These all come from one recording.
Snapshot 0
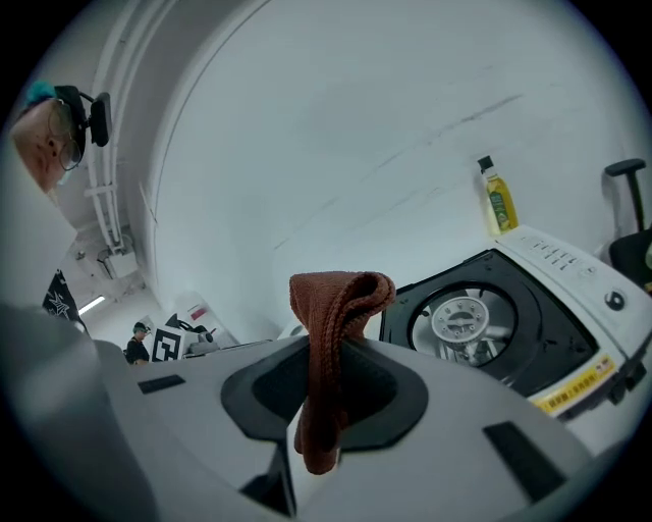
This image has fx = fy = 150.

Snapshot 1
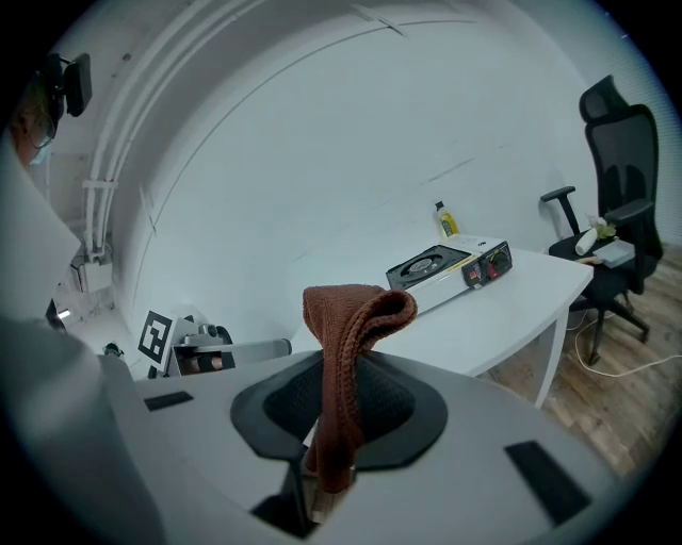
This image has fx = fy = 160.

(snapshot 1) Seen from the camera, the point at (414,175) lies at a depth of 64.3 centimeters.
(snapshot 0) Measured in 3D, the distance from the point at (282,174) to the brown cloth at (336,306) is 50.8 centimeters.
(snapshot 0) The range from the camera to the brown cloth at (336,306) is 9.3 centimeters.
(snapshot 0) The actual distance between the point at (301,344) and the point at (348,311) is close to 3.6 centimeters.
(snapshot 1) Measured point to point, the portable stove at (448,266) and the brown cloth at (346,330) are 36.0 centimeters apart.
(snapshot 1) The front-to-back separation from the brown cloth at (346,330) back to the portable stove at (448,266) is 25.2 centimeters.
